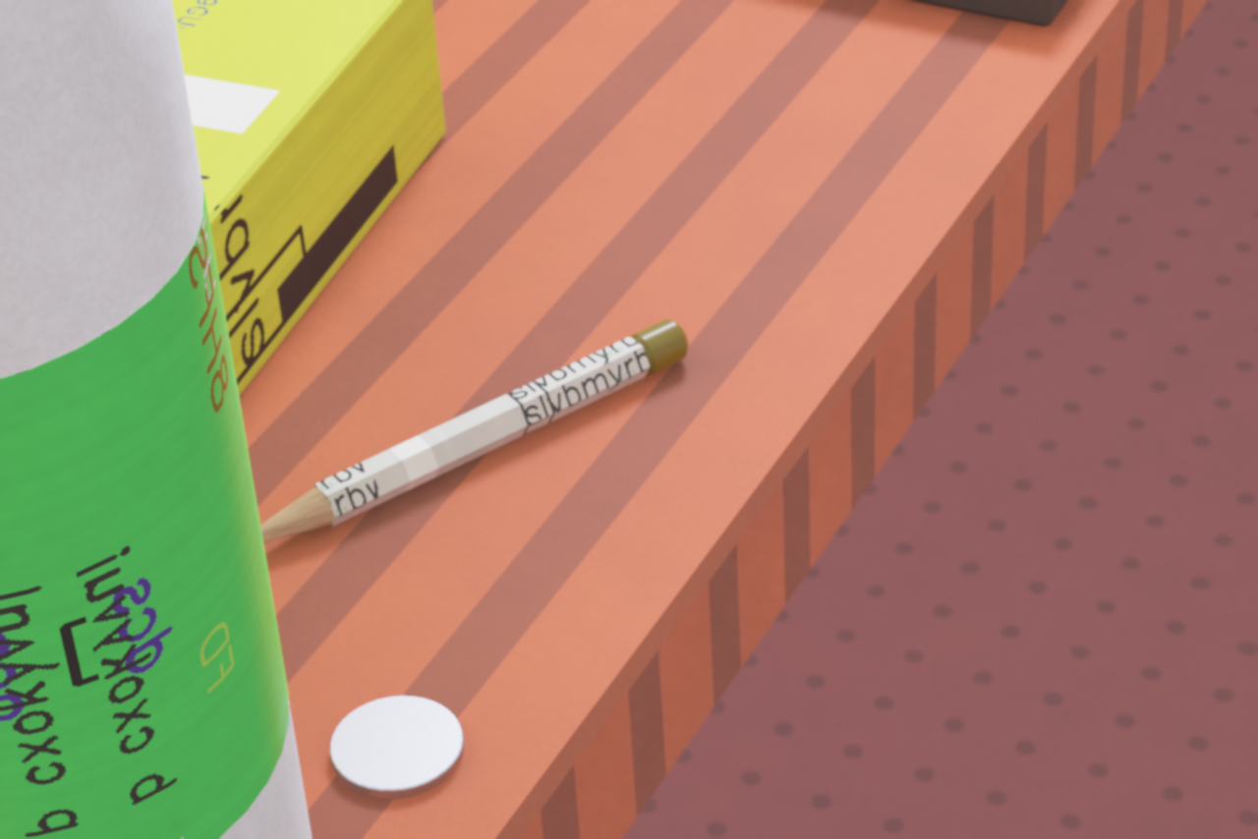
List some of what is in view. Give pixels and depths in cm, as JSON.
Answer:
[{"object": "pencil", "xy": [481, 430], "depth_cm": 45.5}]

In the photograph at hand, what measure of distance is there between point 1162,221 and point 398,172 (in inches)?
62.88

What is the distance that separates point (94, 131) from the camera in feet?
0.924

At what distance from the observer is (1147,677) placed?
168.8cm

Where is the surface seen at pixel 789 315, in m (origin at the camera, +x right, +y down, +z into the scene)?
(0.027, -0.017, 0.485)

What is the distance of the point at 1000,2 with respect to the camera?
55.3cm

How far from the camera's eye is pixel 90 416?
0.972 ft

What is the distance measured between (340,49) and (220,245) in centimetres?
5.1

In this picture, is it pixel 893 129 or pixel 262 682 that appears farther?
pixel 893 129

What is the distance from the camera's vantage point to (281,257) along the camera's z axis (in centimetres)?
47.9

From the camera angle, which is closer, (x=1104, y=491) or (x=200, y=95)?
(x=200, y=95)

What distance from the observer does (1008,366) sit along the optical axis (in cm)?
193.0

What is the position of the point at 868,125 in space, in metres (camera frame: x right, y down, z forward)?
(0.044, -0.054, 0.530)

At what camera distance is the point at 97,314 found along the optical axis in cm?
29.1

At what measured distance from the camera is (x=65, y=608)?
1.008ft

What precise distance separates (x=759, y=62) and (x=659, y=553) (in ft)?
0.471

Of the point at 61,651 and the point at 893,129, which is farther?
the point at 893,129

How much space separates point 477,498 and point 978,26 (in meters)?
0.165
